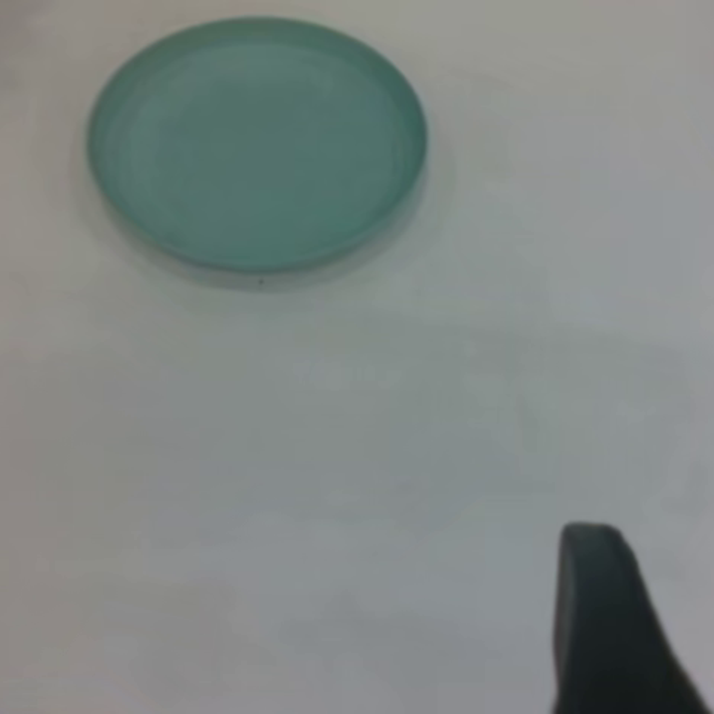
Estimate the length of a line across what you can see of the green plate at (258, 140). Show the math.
Actual span: about 20.2 cm
Edges: (87, 145), (426, 145)
Span in the image = 426 - 87 = 339 px
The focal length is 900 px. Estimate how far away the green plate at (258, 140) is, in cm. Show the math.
Distance from the camera = focal length * actual span / span in the image = 900 * 20.2 / 339 = 53.6 cm
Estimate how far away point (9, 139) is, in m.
0.556
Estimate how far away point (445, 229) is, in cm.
54.1
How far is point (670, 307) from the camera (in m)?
0.522
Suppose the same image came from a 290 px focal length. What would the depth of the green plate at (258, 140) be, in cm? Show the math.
Distance from the camera = focal length * actual span / span in the image = 290 * 20.2 / 339 = 17.3 cm
